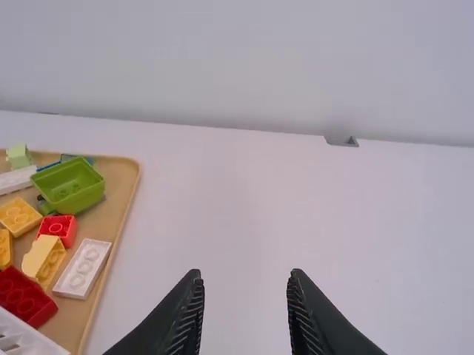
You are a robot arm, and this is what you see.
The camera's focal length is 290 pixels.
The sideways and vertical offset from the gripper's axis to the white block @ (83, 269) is 6.8 in to the left and 5.8 in down.
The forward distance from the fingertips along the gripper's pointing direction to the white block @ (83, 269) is 6.4 in.
